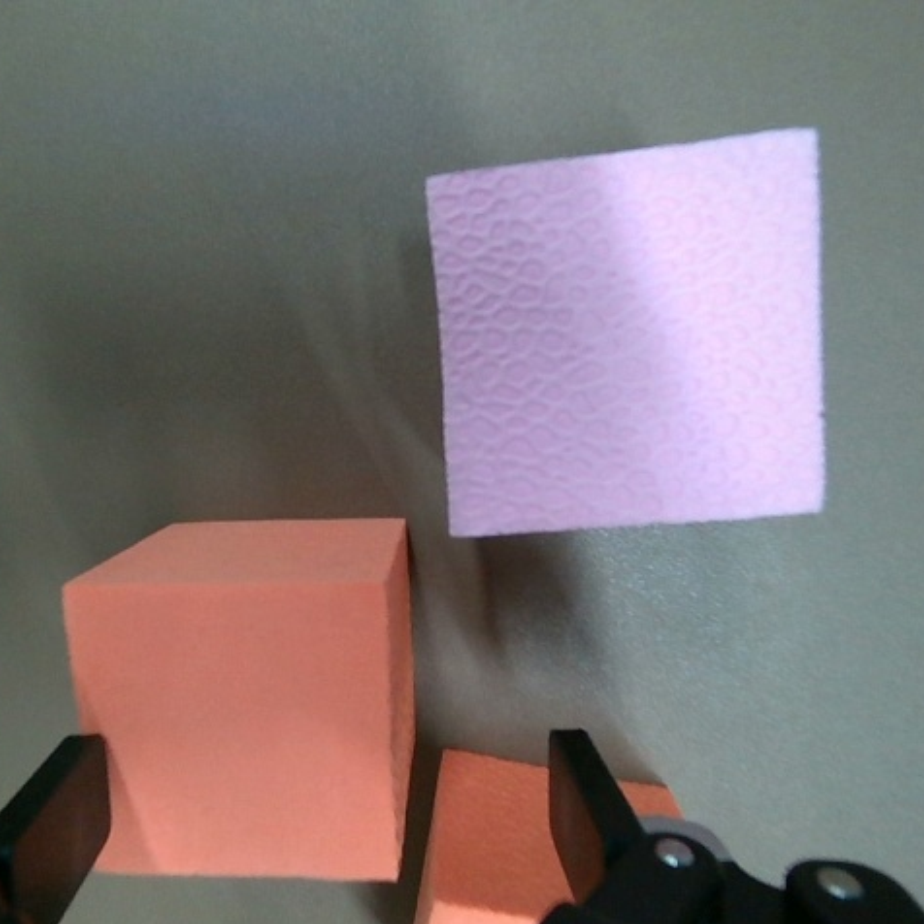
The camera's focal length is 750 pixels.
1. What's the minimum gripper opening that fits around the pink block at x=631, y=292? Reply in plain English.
Just about 57 millimeters.
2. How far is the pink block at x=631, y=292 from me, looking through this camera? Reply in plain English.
About 116 millimeters.
